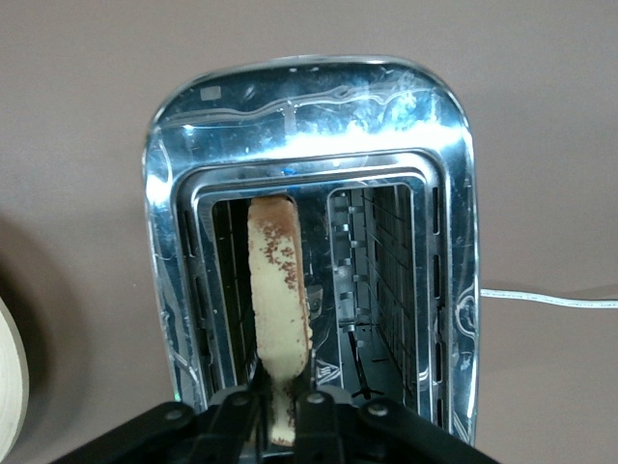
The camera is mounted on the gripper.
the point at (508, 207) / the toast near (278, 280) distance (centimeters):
29.1
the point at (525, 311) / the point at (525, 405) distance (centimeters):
10.7
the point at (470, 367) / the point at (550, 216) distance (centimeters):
23.7
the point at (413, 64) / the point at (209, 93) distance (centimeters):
8.7
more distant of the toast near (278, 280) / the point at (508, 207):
point at (508, 207)
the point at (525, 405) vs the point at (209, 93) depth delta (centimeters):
23.7
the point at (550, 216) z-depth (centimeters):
35.0
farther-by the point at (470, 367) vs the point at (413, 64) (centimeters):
2.6
